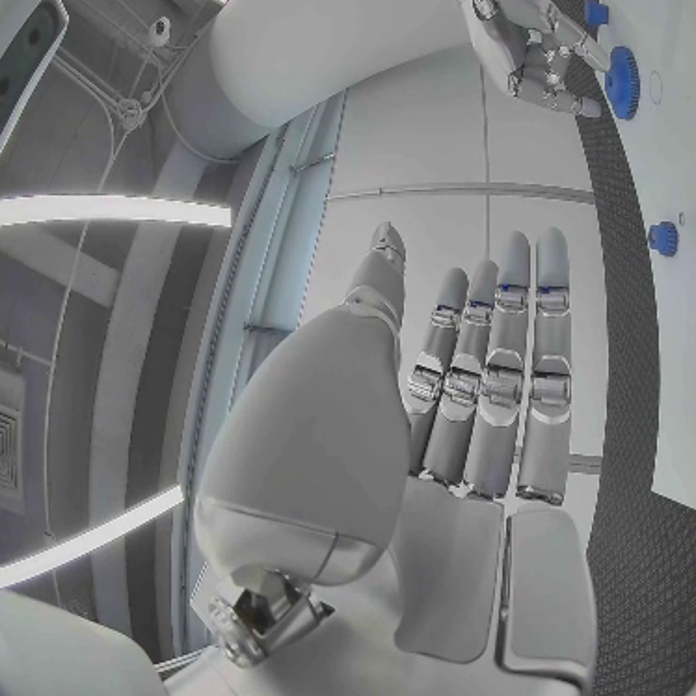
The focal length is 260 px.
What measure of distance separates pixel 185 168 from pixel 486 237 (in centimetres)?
195.8

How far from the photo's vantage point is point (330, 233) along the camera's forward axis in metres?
1.121

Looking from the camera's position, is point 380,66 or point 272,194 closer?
point 380,66

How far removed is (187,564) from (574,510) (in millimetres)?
2288

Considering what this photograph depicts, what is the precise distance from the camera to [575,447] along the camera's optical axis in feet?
1.817

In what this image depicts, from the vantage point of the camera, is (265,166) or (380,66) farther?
(265,166)

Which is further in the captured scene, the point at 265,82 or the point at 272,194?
the point at 272,194

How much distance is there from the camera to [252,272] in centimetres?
168.0

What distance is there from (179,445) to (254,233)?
1.239m

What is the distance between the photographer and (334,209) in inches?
44.61

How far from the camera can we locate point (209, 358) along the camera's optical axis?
4.942 ft

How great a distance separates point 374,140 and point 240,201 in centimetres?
97.7

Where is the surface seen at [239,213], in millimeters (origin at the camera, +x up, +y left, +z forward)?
(707, 740, 1507)

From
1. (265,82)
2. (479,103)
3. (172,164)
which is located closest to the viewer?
(479,103)

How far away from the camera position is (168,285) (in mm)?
1482

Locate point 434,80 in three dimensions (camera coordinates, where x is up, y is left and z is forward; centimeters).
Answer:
(107.8, -41.5, 93.1)

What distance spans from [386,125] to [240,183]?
110.2 centimetres

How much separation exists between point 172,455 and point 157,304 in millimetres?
823

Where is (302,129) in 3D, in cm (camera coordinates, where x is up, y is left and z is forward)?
(144.1, 40.9, 176.6)

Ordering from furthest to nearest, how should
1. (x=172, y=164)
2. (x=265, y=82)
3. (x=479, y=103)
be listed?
(x=172, y=164) > (x=265, y=82) > (x=479, y=103)

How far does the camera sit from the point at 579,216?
0.591 m

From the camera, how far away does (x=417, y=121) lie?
95.5cm

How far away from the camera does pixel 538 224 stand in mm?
666
